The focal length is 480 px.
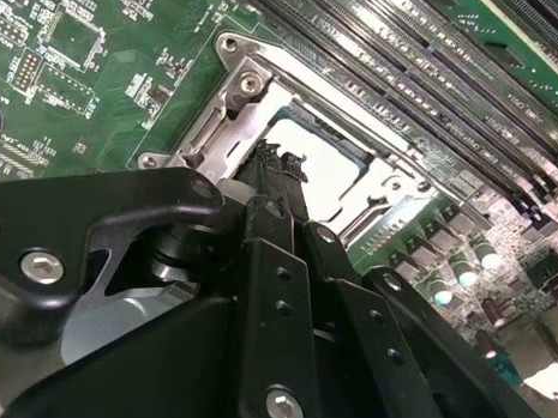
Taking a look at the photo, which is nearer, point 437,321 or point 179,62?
point 437,321

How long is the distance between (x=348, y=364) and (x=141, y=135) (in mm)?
127

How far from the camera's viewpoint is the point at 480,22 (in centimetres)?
14.0

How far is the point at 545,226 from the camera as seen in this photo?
0.184 metres

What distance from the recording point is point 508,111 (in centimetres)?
17.6

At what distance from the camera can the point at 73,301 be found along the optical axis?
6.7 centimetres

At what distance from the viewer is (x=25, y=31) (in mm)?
156

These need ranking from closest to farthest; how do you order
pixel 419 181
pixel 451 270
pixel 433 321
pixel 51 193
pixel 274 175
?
pixel 51 193
pixel 433 321
pixel 274 175
pixel 419 181
pixel 451 270

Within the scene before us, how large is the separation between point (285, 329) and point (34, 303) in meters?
0.038

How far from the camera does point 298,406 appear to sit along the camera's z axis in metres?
0.065

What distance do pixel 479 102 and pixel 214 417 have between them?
0.151 metres

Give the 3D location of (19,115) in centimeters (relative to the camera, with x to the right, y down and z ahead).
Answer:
(-9.9, -3.6, 17.3)

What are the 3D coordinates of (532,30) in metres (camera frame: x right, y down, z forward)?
(0.082, -0.059, 0.161)

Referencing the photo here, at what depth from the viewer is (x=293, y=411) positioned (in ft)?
0.210

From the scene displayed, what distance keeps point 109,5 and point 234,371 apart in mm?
135

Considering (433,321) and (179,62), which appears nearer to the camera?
(433,321)

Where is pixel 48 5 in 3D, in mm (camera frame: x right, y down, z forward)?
(-77, -69, 152)

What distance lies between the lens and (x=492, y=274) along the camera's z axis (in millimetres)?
222

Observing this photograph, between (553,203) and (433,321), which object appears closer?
(433,321)

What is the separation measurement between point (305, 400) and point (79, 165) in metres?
0.152

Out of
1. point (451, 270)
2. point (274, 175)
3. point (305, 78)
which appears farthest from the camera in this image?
point (451, 270)

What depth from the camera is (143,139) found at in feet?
0.590

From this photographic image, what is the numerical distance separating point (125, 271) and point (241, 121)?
0.084 m
